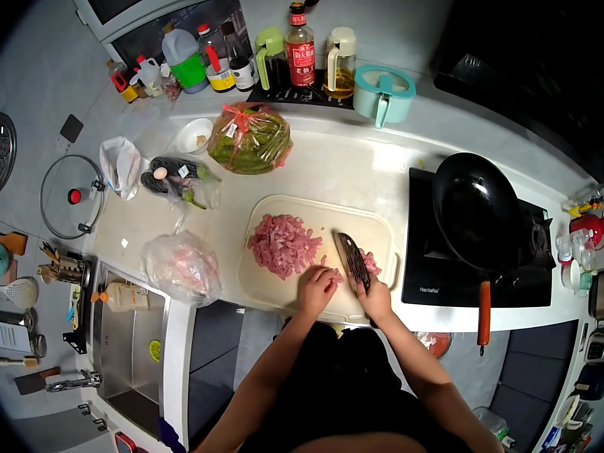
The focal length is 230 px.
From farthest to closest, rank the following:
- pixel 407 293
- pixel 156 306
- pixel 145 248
1. pixel 156 306
2. pixel 145 248
3. pixel 407 293

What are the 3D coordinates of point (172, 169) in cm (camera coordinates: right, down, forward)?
(-45.9, -20.3, 71.6)

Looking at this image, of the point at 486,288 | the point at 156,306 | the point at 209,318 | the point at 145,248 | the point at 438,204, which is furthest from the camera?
the point at 209,318

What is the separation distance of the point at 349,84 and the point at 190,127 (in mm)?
595

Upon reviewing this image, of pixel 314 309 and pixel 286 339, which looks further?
pixel 314 309

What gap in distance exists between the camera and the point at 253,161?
2.155 ft

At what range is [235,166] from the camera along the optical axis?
68.2 cm

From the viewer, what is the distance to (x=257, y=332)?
1.357 m

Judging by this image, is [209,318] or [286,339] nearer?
[286,339]

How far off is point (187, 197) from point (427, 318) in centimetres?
83.9

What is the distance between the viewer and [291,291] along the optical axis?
0.610 metres

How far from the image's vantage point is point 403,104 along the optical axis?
0.416 meters

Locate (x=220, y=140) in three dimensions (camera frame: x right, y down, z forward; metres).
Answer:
(-0.243, -0.254, 0.631)

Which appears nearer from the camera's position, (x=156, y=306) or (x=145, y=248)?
(x=145, y=248)

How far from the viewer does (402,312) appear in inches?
22.90

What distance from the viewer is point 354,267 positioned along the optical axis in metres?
0.551

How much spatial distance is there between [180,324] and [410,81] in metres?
0.935

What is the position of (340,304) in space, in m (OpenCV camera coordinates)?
(0.100, 0.205, 0.583)

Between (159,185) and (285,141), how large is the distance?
0.463 meters

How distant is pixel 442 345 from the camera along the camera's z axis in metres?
0.994

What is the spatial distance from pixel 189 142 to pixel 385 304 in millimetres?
831

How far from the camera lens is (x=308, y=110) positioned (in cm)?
71.1

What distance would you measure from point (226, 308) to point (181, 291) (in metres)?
0.720
